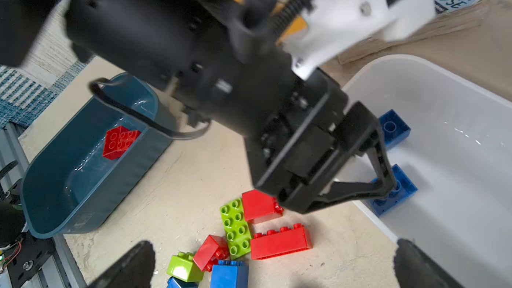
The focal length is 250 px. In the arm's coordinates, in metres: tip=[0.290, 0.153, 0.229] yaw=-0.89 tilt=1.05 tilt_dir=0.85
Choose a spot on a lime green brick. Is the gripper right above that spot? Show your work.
Lime green brick: at (238, 232)
Spot straight below the gripper: (333, 276)
Error right in the image ≈ -0.112 m
Error up in the image ≈ 0.044 m
Image right, in the arm's axes = (cos(yaw), sin(yaw)) = (cos(-0.89), sin(-0.89)) = (0.629, -0.777)
Image up, in the arm's axes = (-sin(yaw), cos(yaw)) = (0.777, 0.629)
Move = error right × image right + error up × image up = -0.112 × (0.629, -0.777) + 0.044 × (0.777, 0.629) = (-0.036, 0.115) m
Goal = tip + move = (0.290, 0.153) + (-0.036, 0.115) = (0.254, 0.268) m
Distance to move = √((-0.036)² + 0.115²) = 0.121 m
Lined up (within 0.02 m)? 0.121 ≥ 0.02, so no
